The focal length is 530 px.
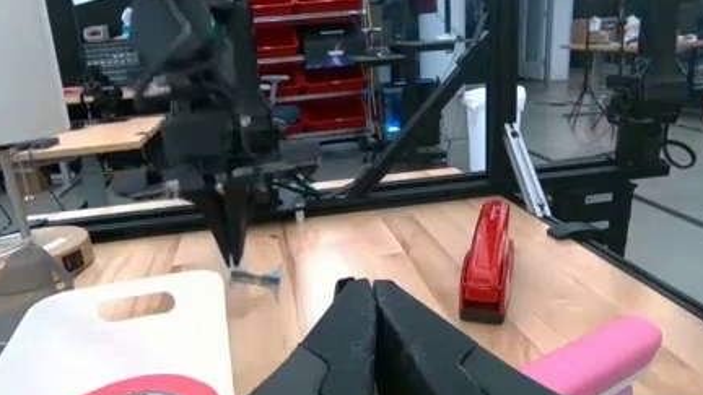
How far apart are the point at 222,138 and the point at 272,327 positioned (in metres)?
0.18

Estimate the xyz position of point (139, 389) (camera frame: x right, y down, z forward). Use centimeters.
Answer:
(-14.9, 13.4, 35.5)

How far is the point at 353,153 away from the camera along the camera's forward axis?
4.17 metres

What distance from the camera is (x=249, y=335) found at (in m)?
0.47

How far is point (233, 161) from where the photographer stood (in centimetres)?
44.6

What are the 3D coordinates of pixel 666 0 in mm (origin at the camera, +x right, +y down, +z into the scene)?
(437, -274, 760)

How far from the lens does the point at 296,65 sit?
412.5cm

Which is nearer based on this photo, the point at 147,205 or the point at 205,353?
the point at 205,353

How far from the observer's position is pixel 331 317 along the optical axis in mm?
85

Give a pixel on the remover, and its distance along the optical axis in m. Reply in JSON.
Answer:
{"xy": [262, 280], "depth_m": 0.572}

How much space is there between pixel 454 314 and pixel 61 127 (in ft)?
1.58

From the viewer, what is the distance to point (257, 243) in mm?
680

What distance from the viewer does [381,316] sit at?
8.7 centimetres

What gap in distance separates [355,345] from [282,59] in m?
4.12

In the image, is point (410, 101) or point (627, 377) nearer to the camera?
point (627, 377)

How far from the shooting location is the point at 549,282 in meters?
0.53

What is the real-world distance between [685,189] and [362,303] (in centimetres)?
381.8
